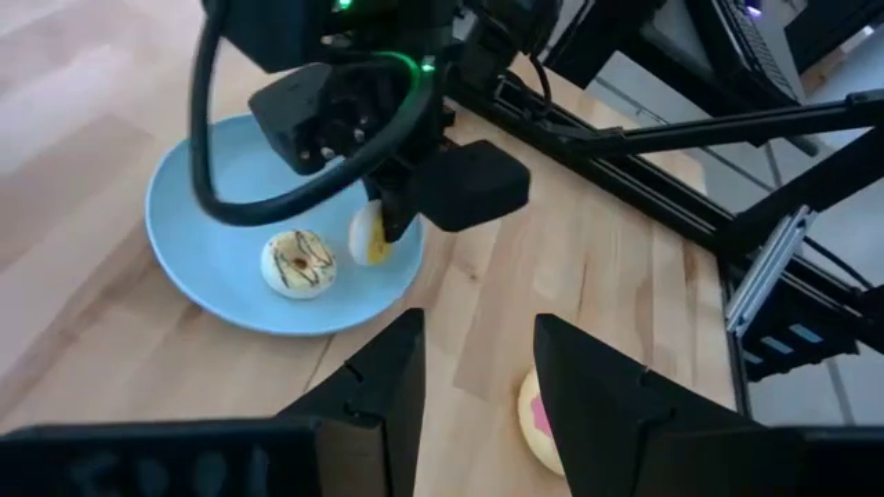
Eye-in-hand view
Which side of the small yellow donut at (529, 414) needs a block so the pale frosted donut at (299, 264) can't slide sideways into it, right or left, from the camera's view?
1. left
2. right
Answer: 1. left
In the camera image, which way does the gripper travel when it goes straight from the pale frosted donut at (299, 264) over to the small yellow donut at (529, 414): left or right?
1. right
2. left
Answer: 1. right
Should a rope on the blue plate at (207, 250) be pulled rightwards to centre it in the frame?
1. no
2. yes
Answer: 2. yes
